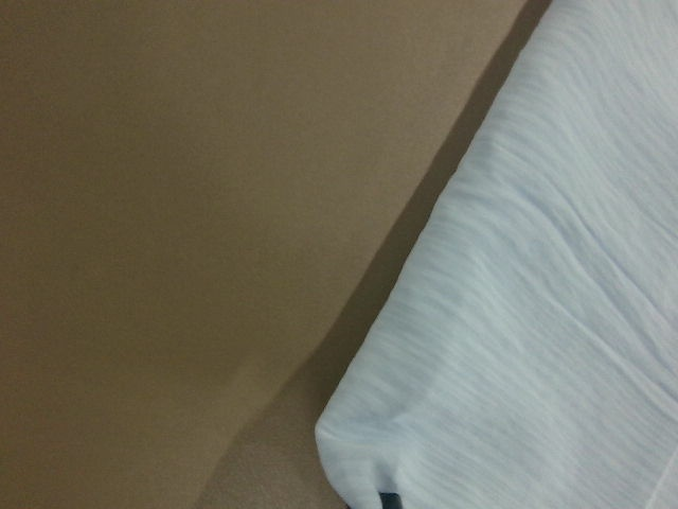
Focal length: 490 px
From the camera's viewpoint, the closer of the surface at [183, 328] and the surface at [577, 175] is the surface at [183, 328].
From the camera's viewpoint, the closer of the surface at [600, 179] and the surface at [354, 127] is the surface at [354, 127].
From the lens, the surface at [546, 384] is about 0.196 metres away.
